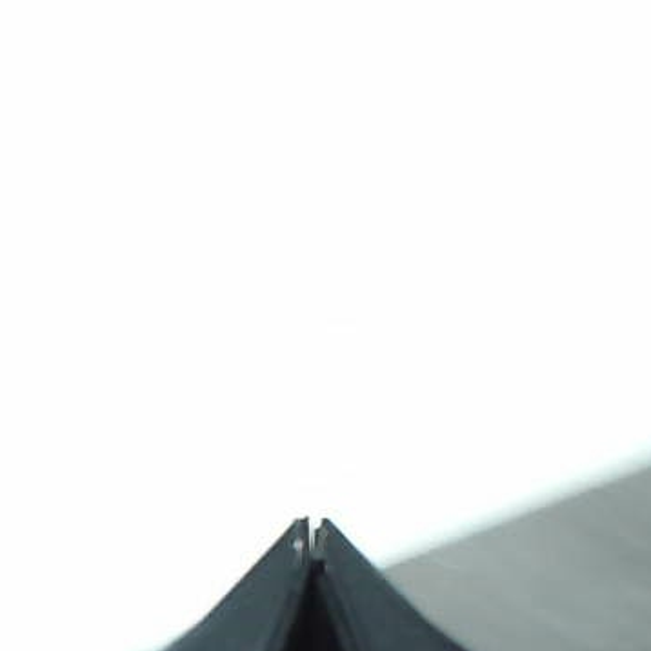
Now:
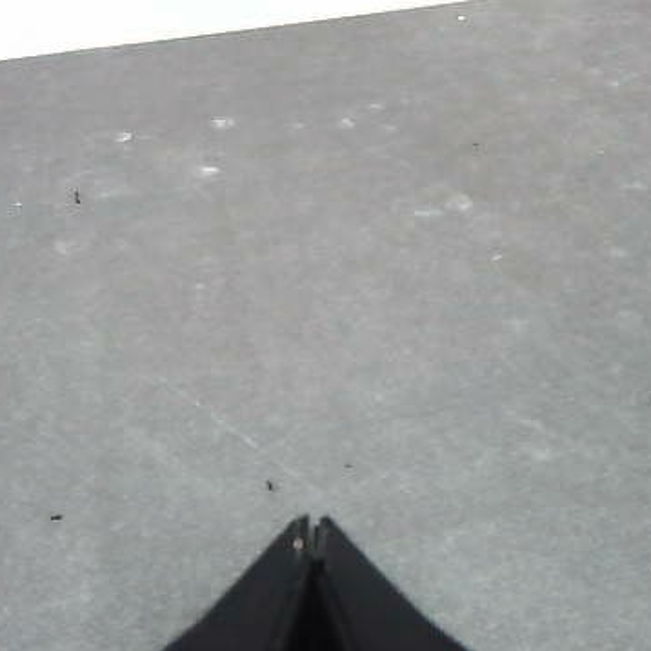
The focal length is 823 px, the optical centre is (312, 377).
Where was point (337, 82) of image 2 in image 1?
hidden
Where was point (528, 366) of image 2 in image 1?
out of view
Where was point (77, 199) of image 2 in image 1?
out of view
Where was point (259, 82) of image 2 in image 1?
out of view
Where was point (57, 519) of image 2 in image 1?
out of view
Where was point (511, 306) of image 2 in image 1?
out of view
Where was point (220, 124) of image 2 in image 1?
out of view
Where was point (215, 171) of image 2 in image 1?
out of view
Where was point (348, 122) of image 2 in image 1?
out of view
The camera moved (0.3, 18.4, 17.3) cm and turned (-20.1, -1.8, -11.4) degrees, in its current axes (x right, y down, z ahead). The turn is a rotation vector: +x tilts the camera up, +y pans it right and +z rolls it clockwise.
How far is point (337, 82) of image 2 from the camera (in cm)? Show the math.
Match in image 1: hidden, so can't triangulate
Depth ≈ 59.1 cm
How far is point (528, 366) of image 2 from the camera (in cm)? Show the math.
Match in image 1: out of view, so can't triangulate
Depth ≈ 32.7 cm
